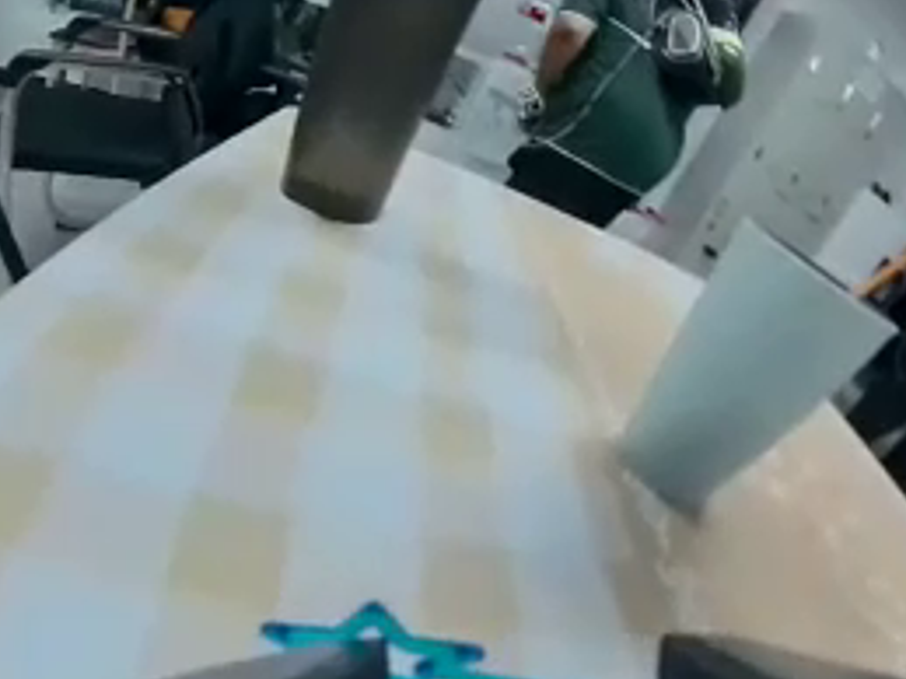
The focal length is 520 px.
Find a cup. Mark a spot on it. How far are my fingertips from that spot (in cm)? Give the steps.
Where the fingertips would meet: at (552, 618), depth ≈ 11.0 cm
Cup: at (771, 341), depth ≈ 18.9 cm
Ahead = object depth − fingertip depth = 18.9 − 11.0 = 7.9 cm
Right of the fingertips ≈ 8.9 cm
Down from the fingertips ≈ -6.7 cm
Total distance = √(ahead² + right² + down²) = √(7.9² + 8.9² + (-6.7)²) = 13.7 cm
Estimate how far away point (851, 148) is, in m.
2.520
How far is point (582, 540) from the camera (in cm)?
19.5
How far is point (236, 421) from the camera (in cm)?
16.4
